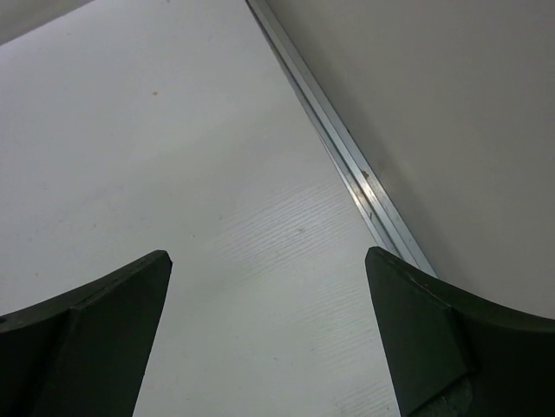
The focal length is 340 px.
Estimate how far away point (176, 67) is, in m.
0.45
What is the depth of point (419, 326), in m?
0.09
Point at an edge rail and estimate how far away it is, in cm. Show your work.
Pixel: (347, 161)
Edge pixels: (325, 148), (349, 133)
Size in the image = sqrt((349 - 325)**2 + (148 - 133)**2) = 28 px
Actual size ~ 3.5 cm
Distance from the camera = focal length * actual size / size in the image = 340 * 3.5 / 28 = 42.5 cm
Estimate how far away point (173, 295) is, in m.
0.38
